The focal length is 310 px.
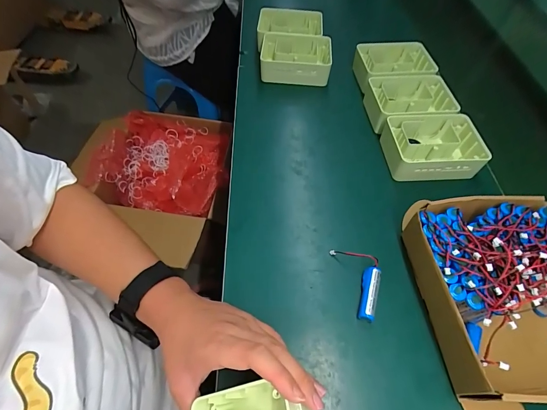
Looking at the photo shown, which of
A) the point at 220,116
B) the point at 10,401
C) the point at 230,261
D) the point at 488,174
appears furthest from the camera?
the point at 220,116

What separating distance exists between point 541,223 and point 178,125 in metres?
1.022

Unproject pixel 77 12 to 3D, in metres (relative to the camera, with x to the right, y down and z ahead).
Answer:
(-1.240, -1.221, 1.948)

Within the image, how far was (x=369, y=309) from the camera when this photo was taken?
369 millimetres

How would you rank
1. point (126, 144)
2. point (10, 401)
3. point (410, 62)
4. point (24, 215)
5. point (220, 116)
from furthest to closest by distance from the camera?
point (220, 116)
point (126, 144)
point (410, 62)
point (24, 215)
point (10, 401)

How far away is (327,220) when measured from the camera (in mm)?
458

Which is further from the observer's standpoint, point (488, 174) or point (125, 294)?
point (488, 174)

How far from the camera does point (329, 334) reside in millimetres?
372

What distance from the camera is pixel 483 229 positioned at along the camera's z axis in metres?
0.369

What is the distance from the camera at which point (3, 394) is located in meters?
0.264

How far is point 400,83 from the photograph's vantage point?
1.907ft

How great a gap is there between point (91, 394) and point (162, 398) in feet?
0.357

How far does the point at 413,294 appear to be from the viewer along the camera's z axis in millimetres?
395

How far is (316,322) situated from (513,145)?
1.312 meters

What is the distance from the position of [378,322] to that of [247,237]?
214mm

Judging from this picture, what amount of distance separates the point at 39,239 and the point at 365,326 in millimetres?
399

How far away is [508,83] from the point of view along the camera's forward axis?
111.9cm

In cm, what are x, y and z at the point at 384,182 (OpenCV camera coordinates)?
(18.5, -3.8, 51.4)

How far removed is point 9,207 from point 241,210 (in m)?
0.284

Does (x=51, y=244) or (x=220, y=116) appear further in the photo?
(x=220, y=116)

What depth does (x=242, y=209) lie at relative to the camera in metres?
0.496

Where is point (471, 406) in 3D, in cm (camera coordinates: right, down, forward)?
(21.1, 21.5, 32.7)

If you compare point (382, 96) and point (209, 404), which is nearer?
point (209, 404)
